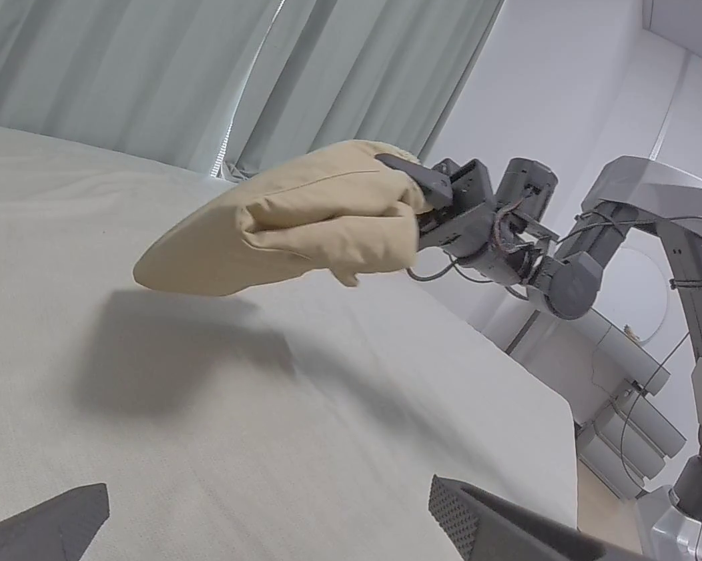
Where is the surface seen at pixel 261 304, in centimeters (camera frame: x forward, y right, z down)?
(48.4, -12.7, 3.4)

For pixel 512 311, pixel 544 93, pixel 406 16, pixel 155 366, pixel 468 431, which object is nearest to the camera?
pixel 155 366

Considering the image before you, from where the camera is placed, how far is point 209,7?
35.59 inches

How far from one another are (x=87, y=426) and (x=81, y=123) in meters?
1.083

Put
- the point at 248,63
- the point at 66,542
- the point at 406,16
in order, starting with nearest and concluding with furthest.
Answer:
the point at 66,542, the point at 248,63, the point at 406,16

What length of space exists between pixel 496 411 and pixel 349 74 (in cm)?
148.3

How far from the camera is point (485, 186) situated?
1.045ft

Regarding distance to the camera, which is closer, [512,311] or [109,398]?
[109,398]

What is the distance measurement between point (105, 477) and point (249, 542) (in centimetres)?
10.5

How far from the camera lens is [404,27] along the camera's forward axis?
1.539m

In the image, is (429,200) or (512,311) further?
(512,311)

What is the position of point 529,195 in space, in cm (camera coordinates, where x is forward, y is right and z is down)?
(34.0, 18.1, -8.6)

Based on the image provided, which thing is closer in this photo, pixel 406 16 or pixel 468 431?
pixel 468 431

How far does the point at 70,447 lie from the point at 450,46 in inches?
92.09

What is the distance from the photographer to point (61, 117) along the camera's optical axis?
0.757 m

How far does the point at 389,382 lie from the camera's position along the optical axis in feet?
1.603

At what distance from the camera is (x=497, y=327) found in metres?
2.530

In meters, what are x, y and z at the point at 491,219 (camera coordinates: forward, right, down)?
(0.328, 0.134, -0.058)

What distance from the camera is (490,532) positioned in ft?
0.226

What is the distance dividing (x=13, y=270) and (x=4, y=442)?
0.686 feet

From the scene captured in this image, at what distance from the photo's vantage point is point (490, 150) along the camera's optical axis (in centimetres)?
207.0

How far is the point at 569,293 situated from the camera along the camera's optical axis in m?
0.350

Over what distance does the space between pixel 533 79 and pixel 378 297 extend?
198.2 cm
